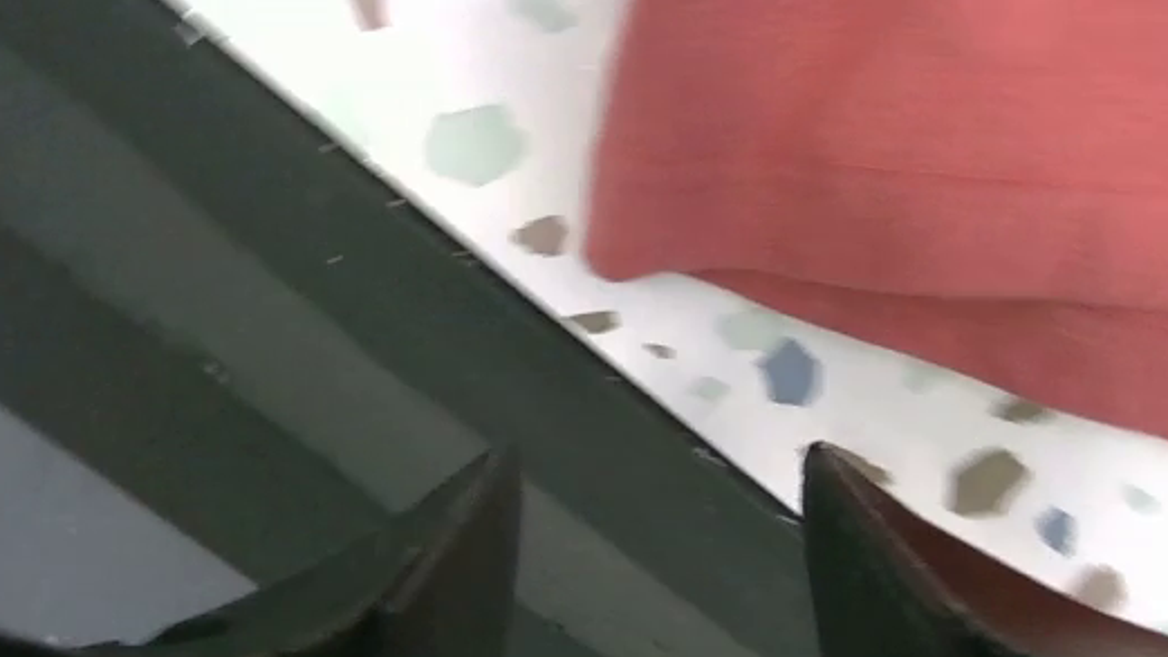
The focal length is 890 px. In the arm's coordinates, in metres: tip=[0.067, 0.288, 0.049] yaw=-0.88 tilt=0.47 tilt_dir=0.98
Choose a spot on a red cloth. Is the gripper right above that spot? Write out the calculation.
Red cloth: pixel (992, 93)
Where the gripper would land: (689, 370)
Gap right in the picture ≈ 0.053 m
Gap up in the picture ≈ 0.058 m
Picture right, in the arm's axes = (cos(yaw), sin(yaw)) = (cos(-0.88), sin(-0.88)) = (0.637, -0.771)
Picture up, in the arm's axes = (-sin(yaw), cos(yaw)) = (0.771, 0.637)
Move = gap right × picture right + gap up × picture up = 0.053 × (0.637, -0.771) + 0.058 × (0.771, 0.637) = (0.078, -0.004) m
Target = tip + move = (0.067, 0.288) + (0.078, -0.004) = (0.145, 0.284) m
Length of the move = √(0.078² + (-0.004)²) = 0.078 m
Lined up (within 0.02 m)? 0.078 ≥ 0.02, so no
